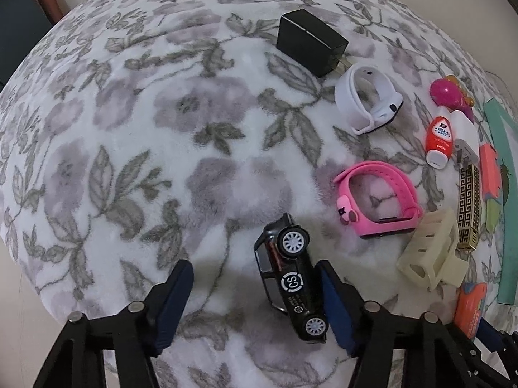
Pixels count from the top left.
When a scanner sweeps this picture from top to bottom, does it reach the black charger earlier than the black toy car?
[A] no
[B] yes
[B] yes

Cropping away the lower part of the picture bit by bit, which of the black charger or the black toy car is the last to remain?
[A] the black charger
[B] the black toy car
[A] the black charger

